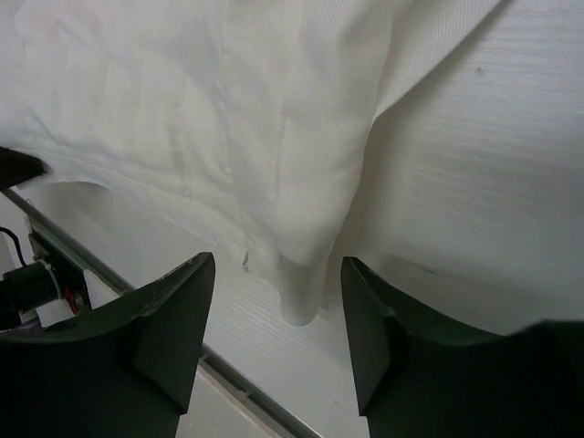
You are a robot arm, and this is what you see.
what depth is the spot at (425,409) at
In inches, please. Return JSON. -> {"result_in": 2.5}
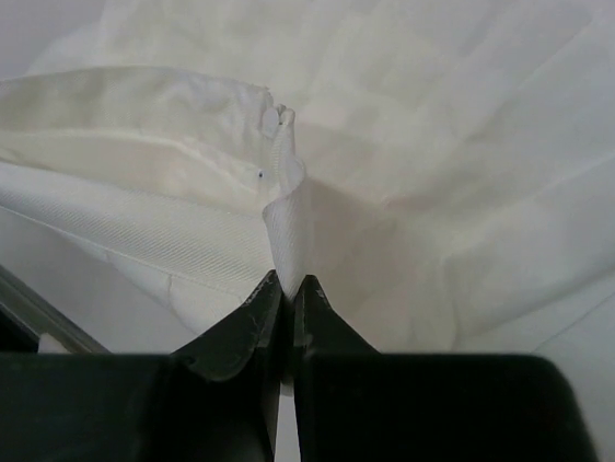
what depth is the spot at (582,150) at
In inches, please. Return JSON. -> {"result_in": 8.9}
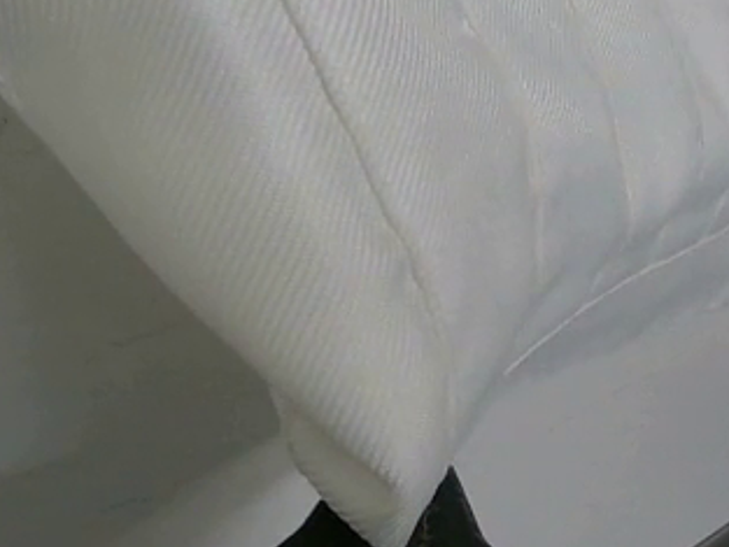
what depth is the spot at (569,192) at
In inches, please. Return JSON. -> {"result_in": 6.1}
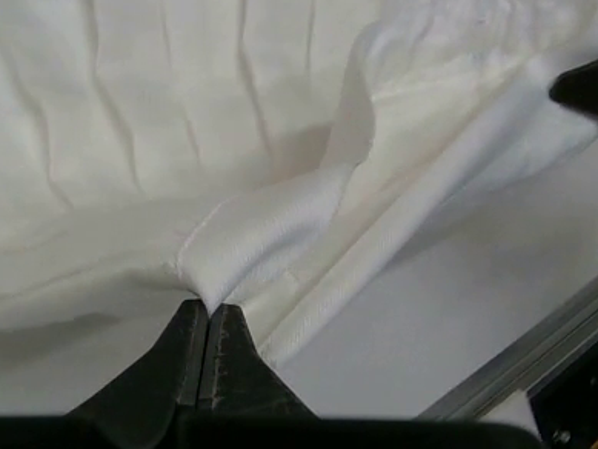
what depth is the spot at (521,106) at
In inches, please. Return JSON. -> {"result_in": 13.0}
